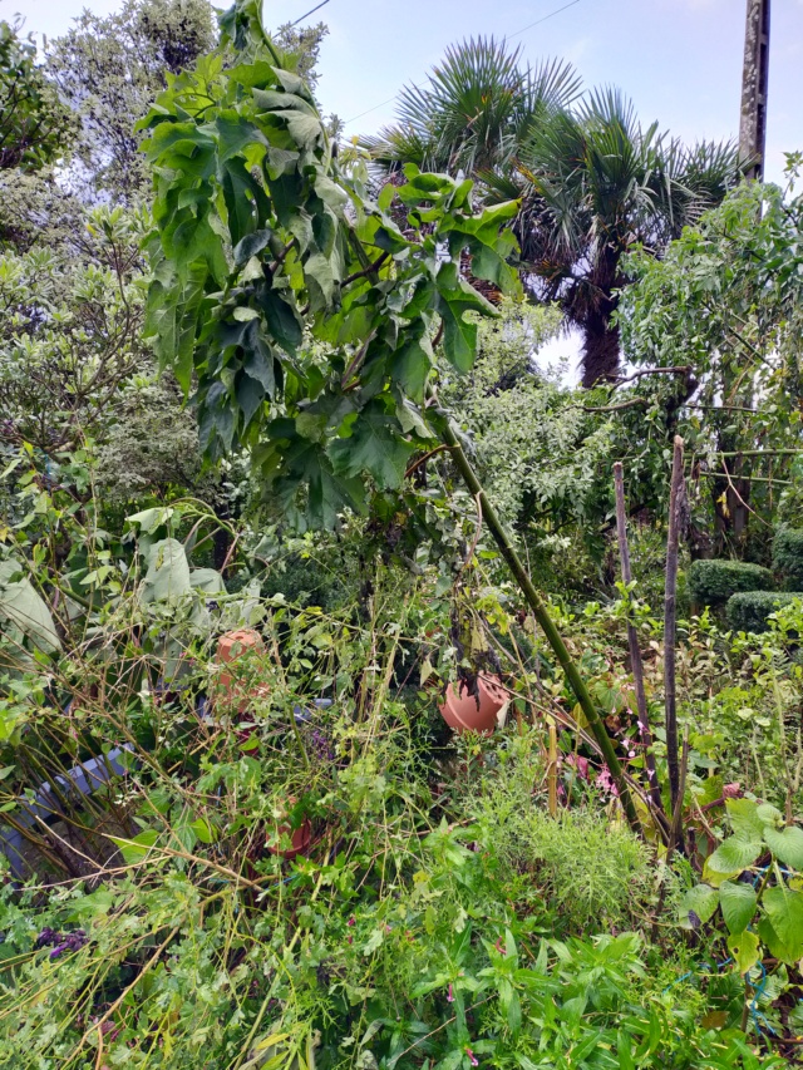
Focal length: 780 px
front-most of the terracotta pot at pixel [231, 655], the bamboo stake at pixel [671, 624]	the bamboo stake
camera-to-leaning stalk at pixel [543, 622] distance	226 centimetres
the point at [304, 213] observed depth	187 centimetres
